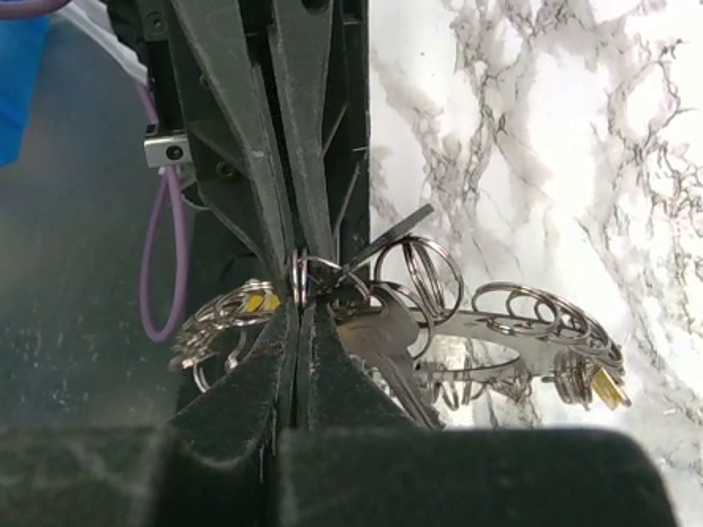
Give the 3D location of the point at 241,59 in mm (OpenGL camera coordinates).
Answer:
(-29, 53, -158)

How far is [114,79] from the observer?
0.635 metres

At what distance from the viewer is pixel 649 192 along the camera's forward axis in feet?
1.256

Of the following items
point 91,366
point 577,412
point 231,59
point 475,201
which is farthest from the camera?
point 91,366

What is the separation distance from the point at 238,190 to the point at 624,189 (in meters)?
0.284

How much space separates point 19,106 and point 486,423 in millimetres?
595

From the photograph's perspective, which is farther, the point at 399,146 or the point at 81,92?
the point at 81,92

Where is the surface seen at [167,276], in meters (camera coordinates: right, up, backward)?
(-0.154, -0.010, -0.514)

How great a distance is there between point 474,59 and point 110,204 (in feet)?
1.151

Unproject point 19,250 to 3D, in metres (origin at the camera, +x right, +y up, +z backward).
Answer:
(-0.331, 0.013, -0.605)

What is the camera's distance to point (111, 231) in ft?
1.834

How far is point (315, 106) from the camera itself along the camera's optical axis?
0.160 meters

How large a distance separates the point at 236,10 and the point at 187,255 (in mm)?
371

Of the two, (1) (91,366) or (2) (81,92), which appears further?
(2) (81,92)

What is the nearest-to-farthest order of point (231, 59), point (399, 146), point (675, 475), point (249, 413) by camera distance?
point (249, 413) < point (231, 59) < point (675, 475) < point (399, 146)

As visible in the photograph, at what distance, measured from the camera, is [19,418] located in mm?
529

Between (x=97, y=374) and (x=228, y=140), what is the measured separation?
390 mm

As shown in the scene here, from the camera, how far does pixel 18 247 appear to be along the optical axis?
0.608 metres

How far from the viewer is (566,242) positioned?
1.293 feet

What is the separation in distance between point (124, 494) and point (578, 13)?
0.487 m

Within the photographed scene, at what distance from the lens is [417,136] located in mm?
465

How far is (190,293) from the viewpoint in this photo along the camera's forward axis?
49.8 centimetres

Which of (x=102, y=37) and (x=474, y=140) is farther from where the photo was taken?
(x=474, y=140)
